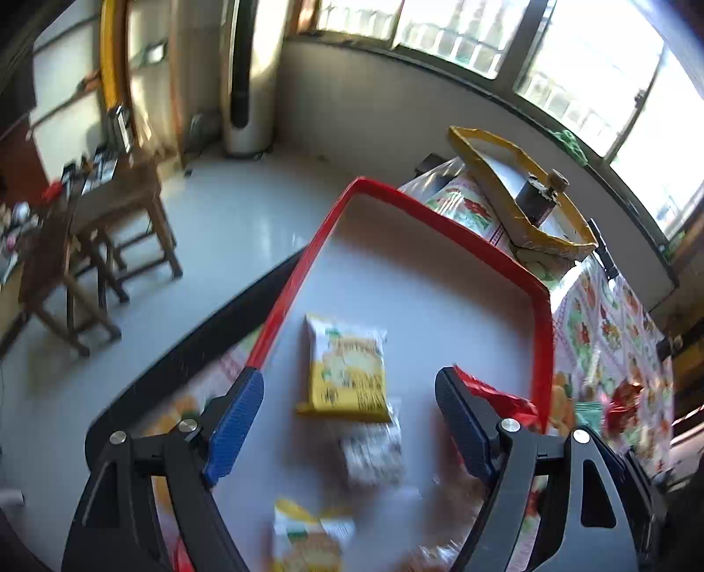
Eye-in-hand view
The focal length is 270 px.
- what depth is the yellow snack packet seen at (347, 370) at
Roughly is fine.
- ~0.13 m
